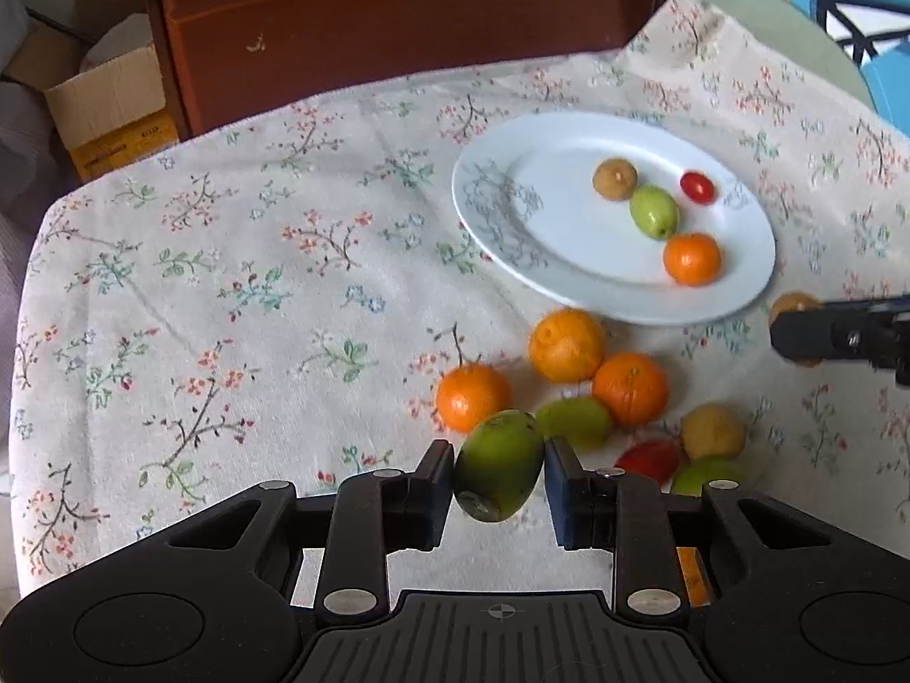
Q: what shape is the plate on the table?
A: oval, with a wide rim
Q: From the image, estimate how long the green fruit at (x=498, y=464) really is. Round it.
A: around 4 cm
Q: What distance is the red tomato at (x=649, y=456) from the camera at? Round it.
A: around 20 cm
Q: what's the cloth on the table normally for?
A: It's for covering and protecting the tabletop.
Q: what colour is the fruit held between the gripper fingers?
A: It's green.
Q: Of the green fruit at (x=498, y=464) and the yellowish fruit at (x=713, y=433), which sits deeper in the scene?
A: the yellowish fruit
